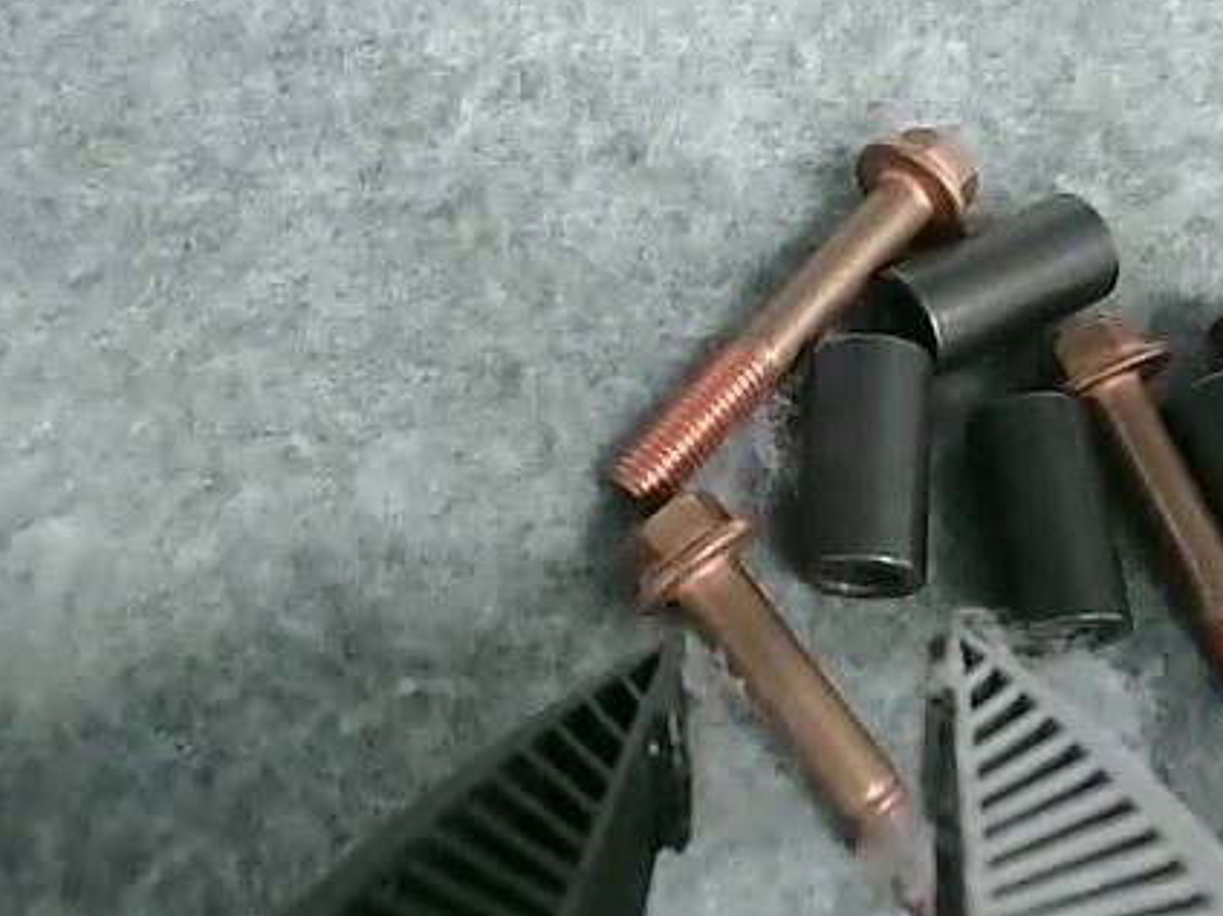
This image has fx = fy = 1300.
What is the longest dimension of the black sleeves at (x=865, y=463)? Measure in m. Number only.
0.036
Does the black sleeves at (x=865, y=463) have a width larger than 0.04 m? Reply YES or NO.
NO.
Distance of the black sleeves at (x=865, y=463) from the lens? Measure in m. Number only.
0.172
